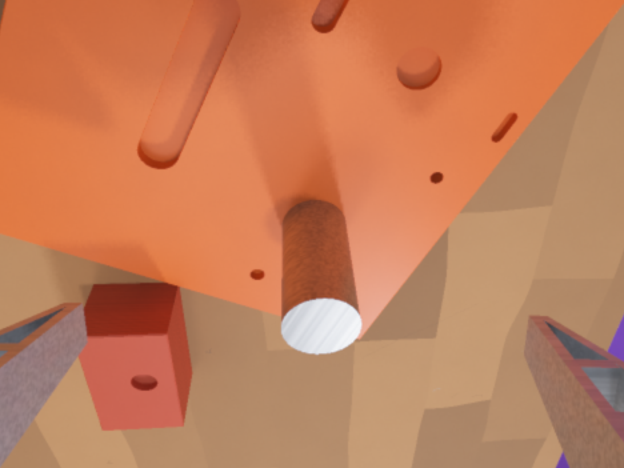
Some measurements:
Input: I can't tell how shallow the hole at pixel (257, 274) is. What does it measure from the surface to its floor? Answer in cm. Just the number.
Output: 0.4
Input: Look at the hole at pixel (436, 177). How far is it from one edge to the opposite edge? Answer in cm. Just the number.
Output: 0.6
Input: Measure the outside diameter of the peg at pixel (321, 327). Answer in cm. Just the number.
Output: 2.6
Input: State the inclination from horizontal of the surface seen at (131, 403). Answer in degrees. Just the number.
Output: 0
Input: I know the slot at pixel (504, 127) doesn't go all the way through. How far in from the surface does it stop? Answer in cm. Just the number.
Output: 0.4
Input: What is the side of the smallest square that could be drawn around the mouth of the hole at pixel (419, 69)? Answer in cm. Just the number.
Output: 1.6
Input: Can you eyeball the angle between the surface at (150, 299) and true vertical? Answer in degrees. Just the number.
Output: 0
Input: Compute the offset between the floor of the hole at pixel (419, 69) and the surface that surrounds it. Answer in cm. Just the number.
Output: 0.3
